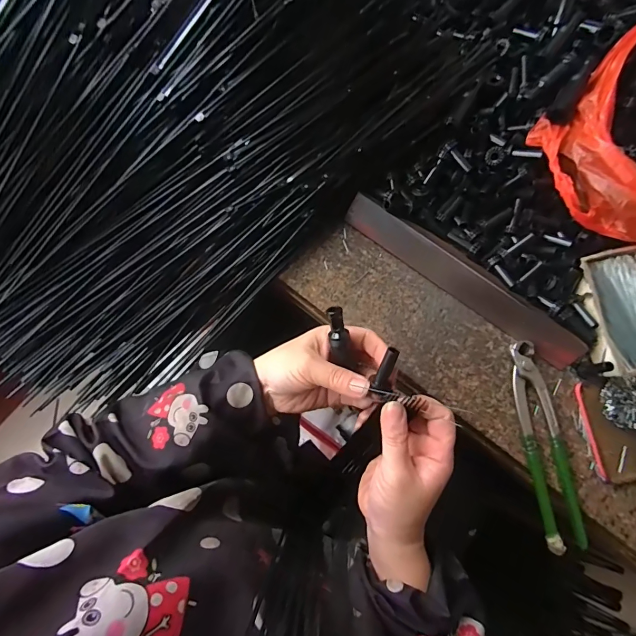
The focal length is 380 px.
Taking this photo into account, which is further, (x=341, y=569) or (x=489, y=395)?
(x=489, y=395)

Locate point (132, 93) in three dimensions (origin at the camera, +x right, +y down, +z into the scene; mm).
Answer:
(-177, -214, 362)

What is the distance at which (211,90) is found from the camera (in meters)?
0.368

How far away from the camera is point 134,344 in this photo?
0.383 m

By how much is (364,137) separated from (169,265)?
0.240m

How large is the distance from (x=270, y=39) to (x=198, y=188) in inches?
6.30

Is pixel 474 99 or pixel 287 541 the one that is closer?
pixel 287 541

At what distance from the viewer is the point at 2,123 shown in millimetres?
343

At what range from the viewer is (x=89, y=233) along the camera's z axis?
1.238ft

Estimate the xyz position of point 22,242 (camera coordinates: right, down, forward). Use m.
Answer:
(-0.286, -0.073, 0.368)

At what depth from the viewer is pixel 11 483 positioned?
26.9cm

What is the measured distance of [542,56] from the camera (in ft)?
1.325

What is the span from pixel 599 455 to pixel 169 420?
0.420m

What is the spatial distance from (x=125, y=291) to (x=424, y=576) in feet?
1.202

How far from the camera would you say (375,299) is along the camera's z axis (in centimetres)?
41.6

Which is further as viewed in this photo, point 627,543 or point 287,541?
point 627,543

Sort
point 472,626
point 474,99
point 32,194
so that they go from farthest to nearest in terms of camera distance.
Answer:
point 474,99, point 32,194, point 472,626

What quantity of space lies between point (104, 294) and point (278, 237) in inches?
7.32

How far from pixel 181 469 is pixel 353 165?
0.329 meters

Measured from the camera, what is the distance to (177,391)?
32.8 centimetres

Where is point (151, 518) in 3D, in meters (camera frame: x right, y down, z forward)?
(-0.105, 0.127, 0.240)

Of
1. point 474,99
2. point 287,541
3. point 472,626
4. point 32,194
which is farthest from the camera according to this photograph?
point 474,99

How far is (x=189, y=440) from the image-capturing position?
0.305 m
